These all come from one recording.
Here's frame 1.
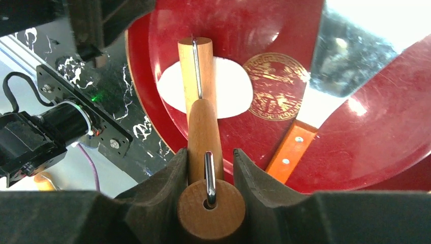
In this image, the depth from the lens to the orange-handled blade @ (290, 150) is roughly 22.6 cm.
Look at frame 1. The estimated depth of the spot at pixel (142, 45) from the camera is 23.5 cm.
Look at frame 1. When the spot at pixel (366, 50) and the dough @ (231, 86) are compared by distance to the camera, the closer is the spot at pixel (366, 50).
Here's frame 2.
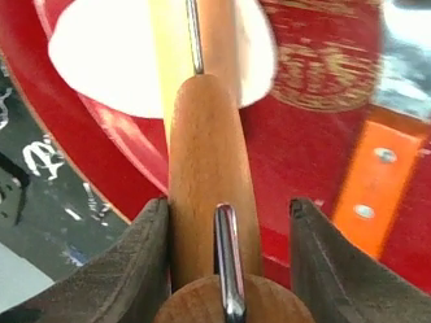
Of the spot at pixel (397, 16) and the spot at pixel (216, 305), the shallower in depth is the spot at pixel (216, 305).
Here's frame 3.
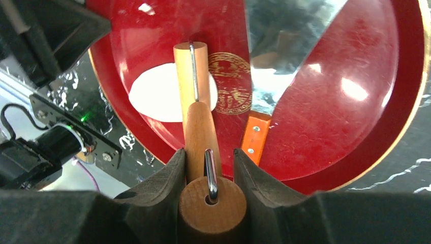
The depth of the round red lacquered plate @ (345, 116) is 19.8 cm.
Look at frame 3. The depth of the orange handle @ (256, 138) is 23.6 cm.
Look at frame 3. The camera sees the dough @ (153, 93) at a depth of 25.9 cm.
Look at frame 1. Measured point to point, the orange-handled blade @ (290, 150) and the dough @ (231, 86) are 8.8 cm apart.
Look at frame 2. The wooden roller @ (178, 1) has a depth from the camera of 19.4 cm.
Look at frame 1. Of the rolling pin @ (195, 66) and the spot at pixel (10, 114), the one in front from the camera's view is the rolling pin @ (195, 66).
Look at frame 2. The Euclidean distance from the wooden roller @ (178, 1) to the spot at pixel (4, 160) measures 24.8 cm.
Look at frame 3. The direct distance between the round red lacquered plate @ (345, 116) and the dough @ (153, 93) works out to 20.4 cm.
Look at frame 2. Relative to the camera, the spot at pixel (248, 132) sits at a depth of 26.3 cm.
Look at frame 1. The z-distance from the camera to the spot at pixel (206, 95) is 20.6 cm.
